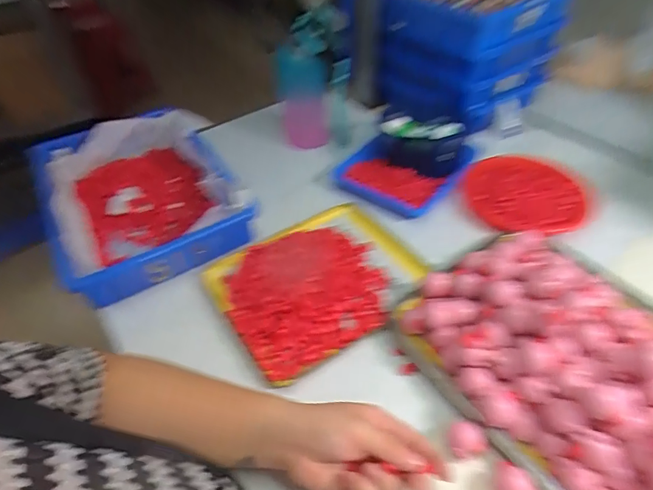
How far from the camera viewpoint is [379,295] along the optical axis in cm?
52.0

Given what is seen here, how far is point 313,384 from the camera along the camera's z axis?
17.25 inches

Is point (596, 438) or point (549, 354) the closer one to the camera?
point (596, 438)

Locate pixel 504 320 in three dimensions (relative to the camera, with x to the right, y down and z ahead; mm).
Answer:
(181, 76, 423)

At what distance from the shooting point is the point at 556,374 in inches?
14.83

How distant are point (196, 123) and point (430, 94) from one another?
1.451ft

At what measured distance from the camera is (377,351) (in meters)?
0.466

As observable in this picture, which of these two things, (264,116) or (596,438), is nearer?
(596,438)

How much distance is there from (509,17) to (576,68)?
34.1 centimetres

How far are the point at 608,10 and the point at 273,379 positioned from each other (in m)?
0.890

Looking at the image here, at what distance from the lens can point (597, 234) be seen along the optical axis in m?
0.578

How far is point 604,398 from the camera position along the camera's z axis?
35.4cm

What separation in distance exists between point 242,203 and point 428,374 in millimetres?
308

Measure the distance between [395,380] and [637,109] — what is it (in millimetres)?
822

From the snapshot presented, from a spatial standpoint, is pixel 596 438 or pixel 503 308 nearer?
pixel 596 438

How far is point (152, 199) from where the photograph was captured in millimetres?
679

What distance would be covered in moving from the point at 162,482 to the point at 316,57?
0.625 meters

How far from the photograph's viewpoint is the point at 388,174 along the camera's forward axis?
693mm

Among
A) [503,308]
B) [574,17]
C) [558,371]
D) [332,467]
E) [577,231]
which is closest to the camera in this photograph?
[332,467]

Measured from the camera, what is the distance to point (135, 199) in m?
0.675

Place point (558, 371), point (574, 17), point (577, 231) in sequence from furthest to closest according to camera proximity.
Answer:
point (574, 17) → point (577, 231) → point (558, 371)

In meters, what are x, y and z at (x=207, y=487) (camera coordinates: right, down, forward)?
(-0.083, 0.169, 0.291)

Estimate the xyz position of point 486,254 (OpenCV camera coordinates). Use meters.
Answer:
(0.194, 0.011, 0.508)
